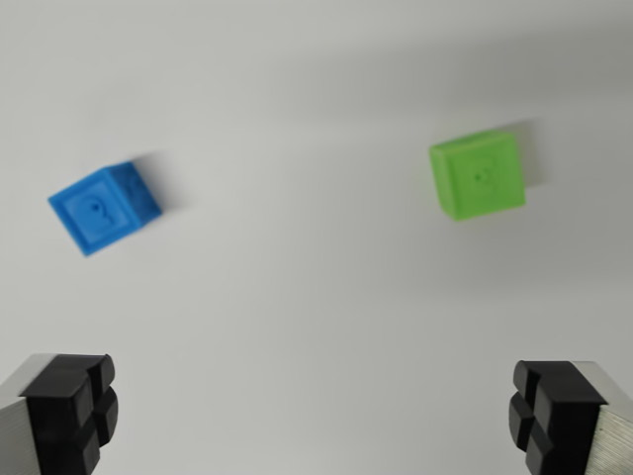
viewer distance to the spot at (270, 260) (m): 0.452
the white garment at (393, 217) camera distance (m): not visible
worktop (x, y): (316, 297)
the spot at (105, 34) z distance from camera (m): 0.410
